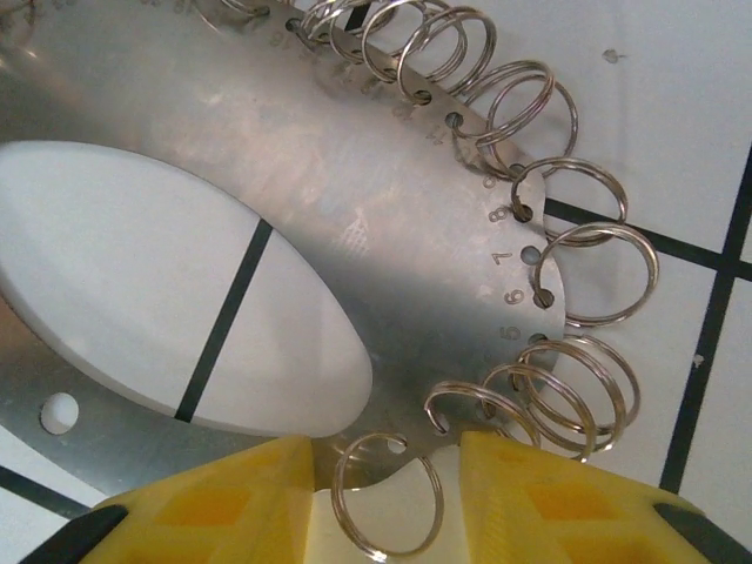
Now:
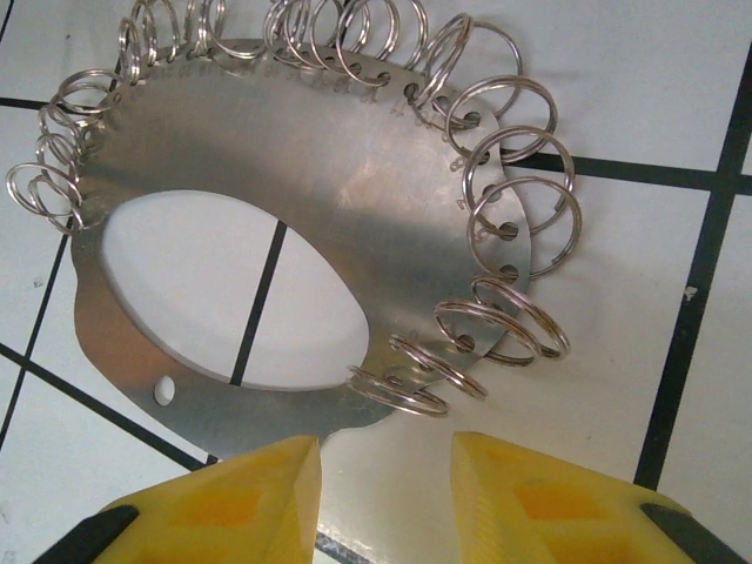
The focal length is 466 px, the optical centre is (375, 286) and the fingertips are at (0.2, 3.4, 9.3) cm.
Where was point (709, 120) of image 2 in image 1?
[717, 206]
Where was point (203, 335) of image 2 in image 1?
[135, 345]
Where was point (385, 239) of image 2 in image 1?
[404, 277]
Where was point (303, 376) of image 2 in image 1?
[282, 419]
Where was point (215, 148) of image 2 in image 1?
[184, 111]
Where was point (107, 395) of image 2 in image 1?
out of view
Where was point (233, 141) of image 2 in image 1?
[212, 110]
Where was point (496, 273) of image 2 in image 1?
[528, 339]
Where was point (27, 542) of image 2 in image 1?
out of view
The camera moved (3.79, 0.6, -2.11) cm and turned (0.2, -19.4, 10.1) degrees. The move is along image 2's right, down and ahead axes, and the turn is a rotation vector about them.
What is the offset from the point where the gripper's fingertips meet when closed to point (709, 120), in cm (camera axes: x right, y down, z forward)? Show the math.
In image 1: (717, 206)
Lens distortion: small
Corrected for the turn = (717, 206) rotated by (-0.2, 19.4, -10.1) degrees = (1023, 74)
Disparity in x = 1023 - 709 = 314 px
Pixels from centre = 1023 - 375 = 648 px
Depth = (focal length * move right - pixels from centre * move ahead) / disparity = (466 * 3.79 - 648 * (-2.11)) / 314 = (1766.14 - (-1367.28)) / 314 = 3133.42 / 314 = 10.0 cm
Right of the camera = (x - centre x) * depth / focal length = (709 - 375) * 10.0 / 466 = 7.2 cm
Down from the camera = (y - centre y) * depth / focal length = (120 - 286) * 10.0 / 466 = -3.6 cm
Offset = (right, down, depth) - fingertips = (7.2, -3.6, 10.0) - (0.2, 3.4, 9.3) = (7.0, -7.0, 0.7) cm
Would closing now pinch that exact spot? no
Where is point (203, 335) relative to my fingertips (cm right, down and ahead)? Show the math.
In image 1: (135, 345)
Lens distortion: small
Corrected for the turn = (135, 345) rotated by (-0.2, 19.4, -10.1) degrees = (322, 365)
Disparity in x = 322 - 203 = 119 px
Pixels from centre = 322 - 375 = -53 px
Depth = (focal length * move right - pixels from centre * move ahead) / disparity = (466 * 3.79 - (-53) * (-2.11)) / 119 = (1766.14 - 111.83) / 119 = 1654.31 / 119 = 13.9 cm
Right of the camera = (x - centre x) * depth / focal length = (203 - 375) * 13.9 / 466 = -5.1 cm
Down from the camera = (y - centre y) * depth / focal length = (335 - 286) * 13.9 / 466 = 1.5 cm
Offset = (right, down, depth) - fingertips = (-5.1, 1.5, 13.9) - (0.2, 3.4, 9.3) = (-5.3, -1.9, 4.6) cm
Would closing now pinch that exact spot? no
